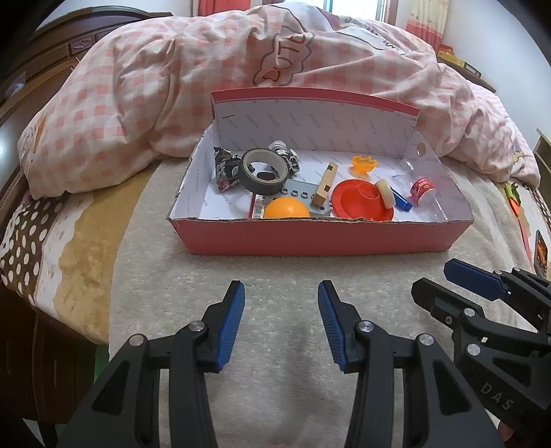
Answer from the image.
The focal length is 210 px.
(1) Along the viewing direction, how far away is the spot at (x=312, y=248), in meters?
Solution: 0.168 meters.
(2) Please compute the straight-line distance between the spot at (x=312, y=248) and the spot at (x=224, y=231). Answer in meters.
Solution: 0.071 meters.
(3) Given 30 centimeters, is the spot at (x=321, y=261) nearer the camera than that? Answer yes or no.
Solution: Yes.
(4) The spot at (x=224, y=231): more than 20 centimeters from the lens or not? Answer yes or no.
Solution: No.
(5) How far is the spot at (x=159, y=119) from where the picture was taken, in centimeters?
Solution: 22.2 centimeters.
